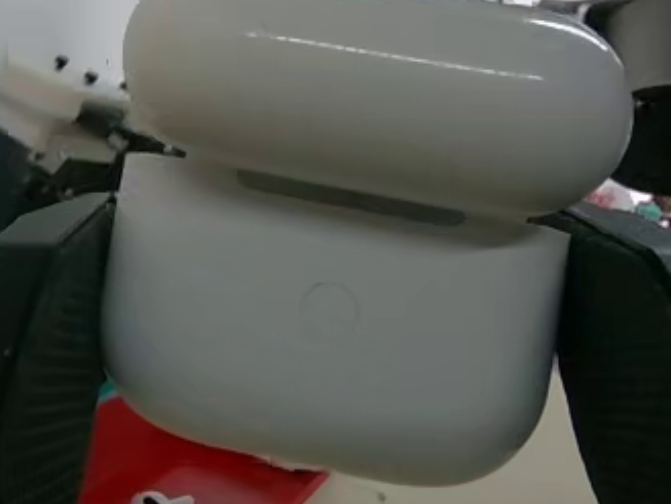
dist the point at (496,431) to the point at (659,281) in mm? Reply in plain English.
Approximately 23 mm.

The point at (74,431): less than 100 mm from camera? True or false?
True.

how far away is the point at (74,431) from the point at (275,128)
In mm, please. Reply in plain English.
About 35 mm, straight-line.

Estimate the camera's range to the point at (496,431). In mm, please. Reply in plain English.
The point at (496,431) sits about 85 mm away.

